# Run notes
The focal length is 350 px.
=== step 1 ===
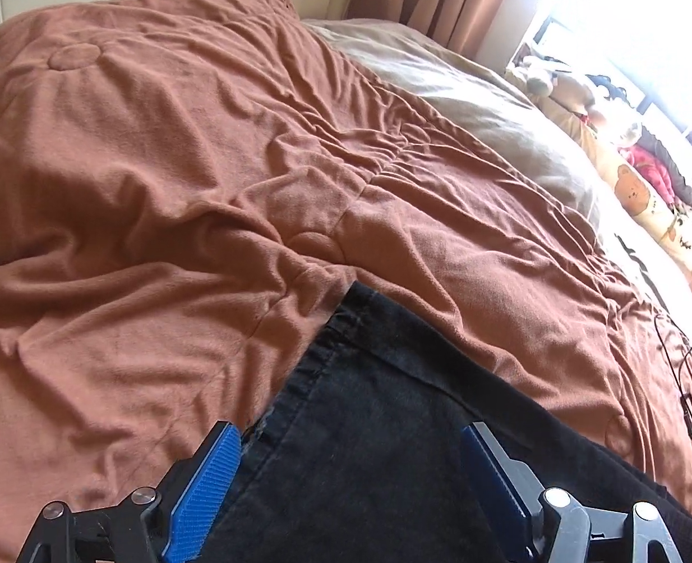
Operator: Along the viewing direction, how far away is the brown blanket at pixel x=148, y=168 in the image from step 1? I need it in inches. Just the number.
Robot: 8.9
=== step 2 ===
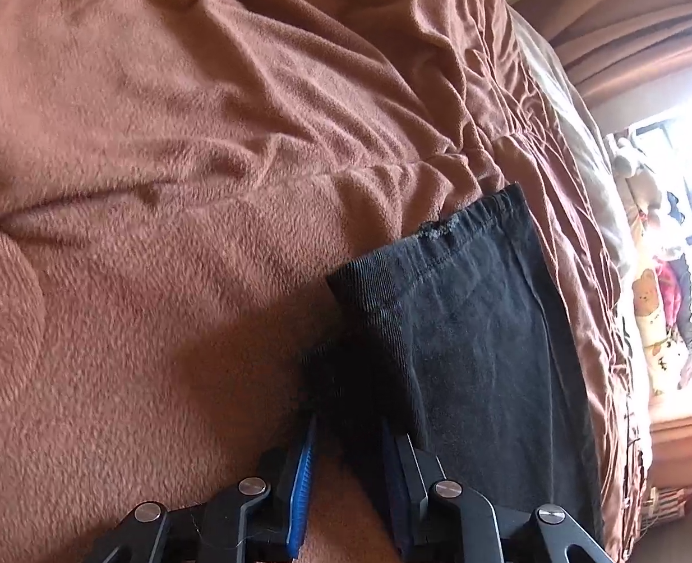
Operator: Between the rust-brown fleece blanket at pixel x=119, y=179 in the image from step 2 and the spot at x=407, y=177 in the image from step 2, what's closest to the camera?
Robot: rust-brown fleece blanket at pixel x=119, y=179 in the image from step 2
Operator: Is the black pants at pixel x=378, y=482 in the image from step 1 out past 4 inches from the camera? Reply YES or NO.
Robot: YES.
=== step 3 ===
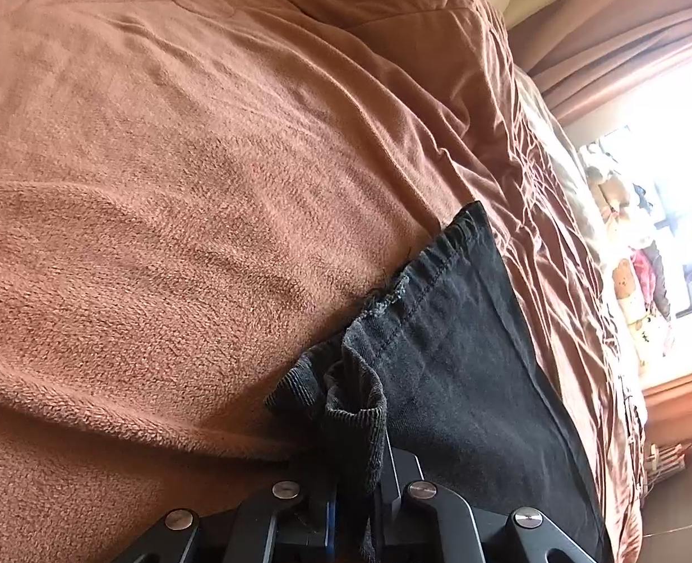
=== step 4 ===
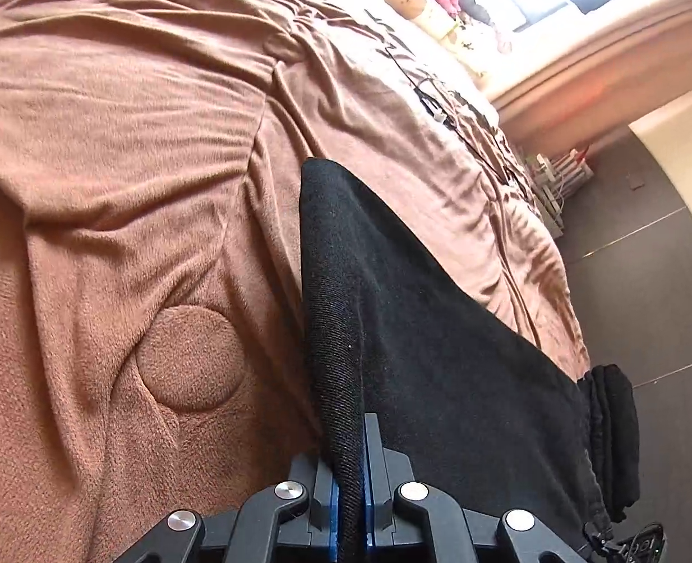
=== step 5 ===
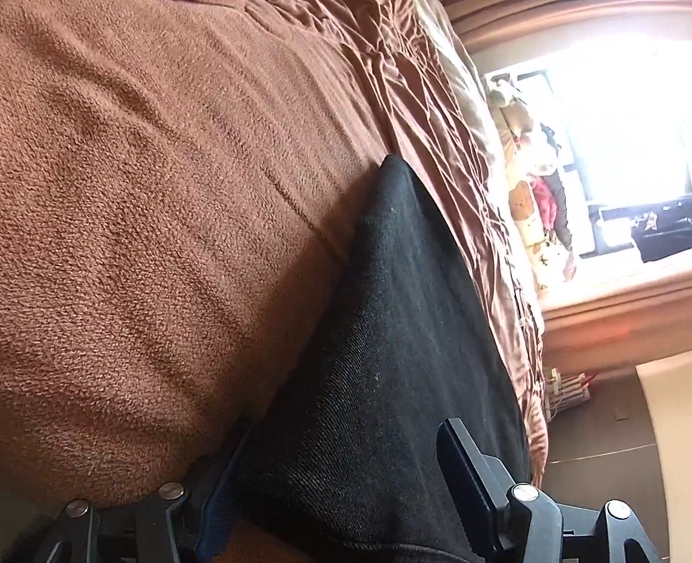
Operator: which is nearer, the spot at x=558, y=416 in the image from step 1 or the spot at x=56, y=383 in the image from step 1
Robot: spot at x=56, y=383 in the image from step 1
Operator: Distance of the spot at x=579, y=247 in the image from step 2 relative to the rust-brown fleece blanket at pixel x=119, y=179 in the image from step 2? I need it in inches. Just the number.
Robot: 19.6
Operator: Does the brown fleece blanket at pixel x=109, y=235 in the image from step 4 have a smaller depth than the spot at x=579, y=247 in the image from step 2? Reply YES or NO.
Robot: YES.
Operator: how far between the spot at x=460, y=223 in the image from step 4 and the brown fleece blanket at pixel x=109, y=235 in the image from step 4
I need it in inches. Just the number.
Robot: 15.8
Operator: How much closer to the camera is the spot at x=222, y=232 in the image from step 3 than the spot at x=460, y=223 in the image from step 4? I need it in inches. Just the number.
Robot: 12.5
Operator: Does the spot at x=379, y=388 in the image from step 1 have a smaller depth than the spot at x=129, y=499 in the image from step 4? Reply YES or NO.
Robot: NO.
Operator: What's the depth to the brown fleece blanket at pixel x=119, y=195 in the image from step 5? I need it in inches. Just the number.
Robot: 3.6
